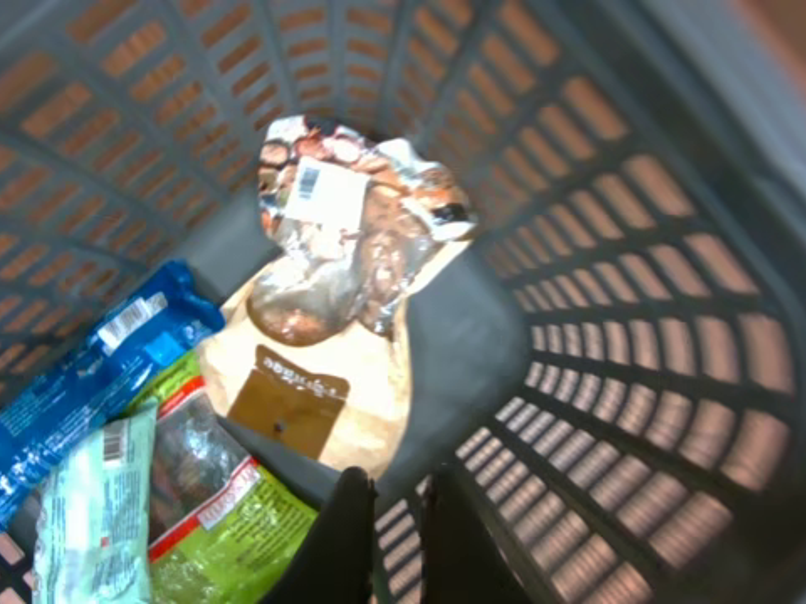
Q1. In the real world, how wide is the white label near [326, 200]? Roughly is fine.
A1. Approx. 0.05 meters

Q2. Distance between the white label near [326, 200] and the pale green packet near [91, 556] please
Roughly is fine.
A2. Approx. 0.26 meters

